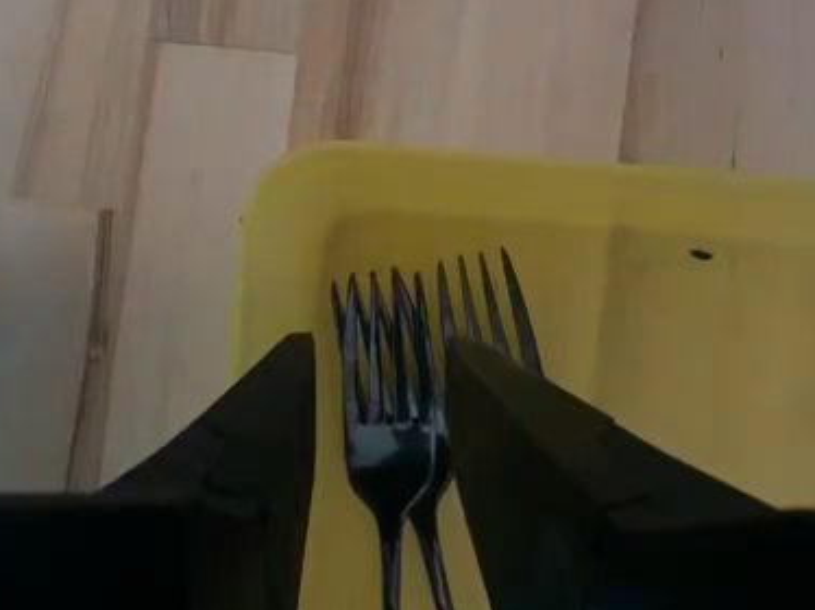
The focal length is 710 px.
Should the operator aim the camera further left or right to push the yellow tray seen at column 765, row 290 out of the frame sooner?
left
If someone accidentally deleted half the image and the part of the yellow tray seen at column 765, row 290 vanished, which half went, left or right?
right
